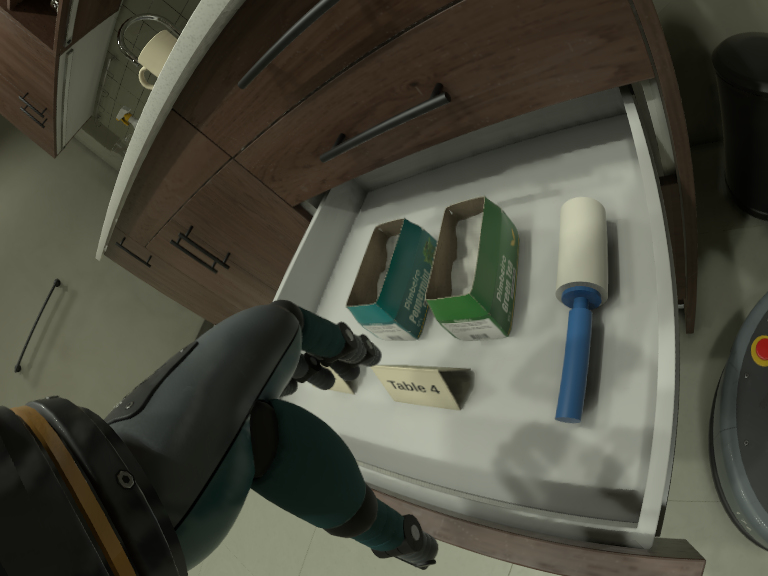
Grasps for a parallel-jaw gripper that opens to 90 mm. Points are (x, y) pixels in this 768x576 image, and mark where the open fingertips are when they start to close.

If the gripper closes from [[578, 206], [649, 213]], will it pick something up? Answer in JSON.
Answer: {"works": false, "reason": "slips"}

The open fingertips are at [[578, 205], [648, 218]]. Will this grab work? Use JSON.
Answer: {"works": false, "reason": "slips"}

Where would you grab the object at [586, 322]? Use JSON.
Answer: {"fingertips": [[547, 280], [625, 297]]}

